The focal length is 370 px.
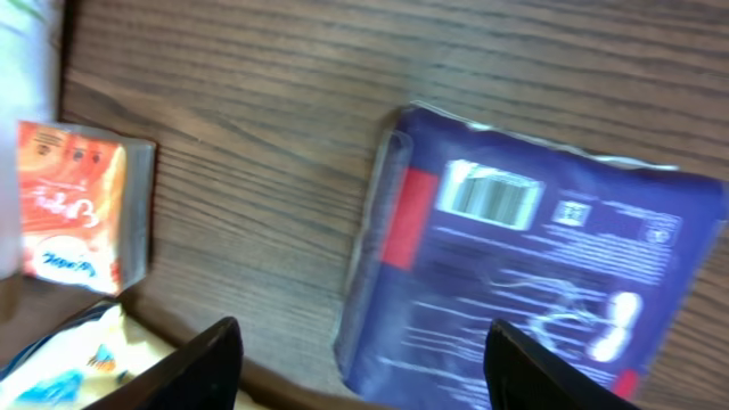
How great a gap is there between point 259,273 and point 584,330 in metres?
0.155

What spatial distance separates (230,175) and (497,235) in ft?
0.433

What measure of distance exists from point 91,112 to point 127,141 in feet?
0.124

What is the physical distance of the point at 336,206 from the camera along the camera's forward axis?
7.54 inches

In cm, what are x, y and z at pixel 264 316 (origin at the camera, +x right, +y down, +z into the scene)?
(-5.5, 6.4, 20.9)

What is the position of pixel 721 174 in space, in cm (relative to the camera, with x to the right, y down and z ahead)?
(17.6, -1.4, 17.9)

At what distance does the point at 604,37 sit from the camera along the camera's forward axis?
0.167 meters

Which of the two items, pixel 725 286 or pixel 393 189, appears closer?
pixel 393 189

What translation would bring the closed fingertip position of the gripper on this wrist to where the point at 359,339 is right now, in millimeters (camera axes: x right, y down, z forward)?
(0, 22, 58)

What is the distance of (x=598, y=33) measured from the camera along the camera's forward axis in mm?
167

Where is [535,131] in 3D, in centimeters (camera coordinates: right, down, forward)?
(8.5, -3.5, 17.8)

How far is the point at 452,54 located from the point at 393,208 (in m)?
0.085

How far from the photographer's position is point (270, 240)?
0.649 ft

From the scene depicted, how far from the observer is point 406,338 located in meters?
0.146

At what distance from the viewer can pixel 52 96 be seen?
0.176m

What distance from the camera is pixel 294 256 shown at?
19.9 cm

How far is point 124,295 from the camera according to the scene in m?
0.209

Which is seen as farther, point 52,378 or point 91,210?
point 52,378

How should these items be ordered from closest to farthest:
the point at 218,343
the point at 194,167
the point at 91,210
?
the point at 218,343 < the point at 91,210 < the point at 194,167

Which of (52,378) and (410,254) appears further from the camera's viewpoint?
(52,378)

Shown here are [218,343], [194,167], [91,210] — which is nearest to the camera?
[218,343]

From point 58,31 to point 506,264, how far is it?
0.716 ft

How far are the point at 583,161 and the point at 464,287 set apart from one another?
2.46 inches

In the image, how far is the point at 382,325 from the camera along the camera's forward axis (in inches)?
5.77

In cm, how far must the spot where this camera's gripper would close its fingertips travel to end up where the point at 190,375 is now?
4.1

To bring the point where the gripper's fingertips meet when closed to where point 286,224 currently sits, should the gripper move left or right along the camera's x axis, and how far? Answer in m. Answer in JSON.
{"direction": "left", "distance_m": 0.039}

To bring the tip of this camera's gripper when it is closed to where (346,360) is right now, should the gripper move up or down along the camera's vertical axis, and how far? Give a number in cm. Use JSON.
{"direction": "down", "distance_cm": 3.3}
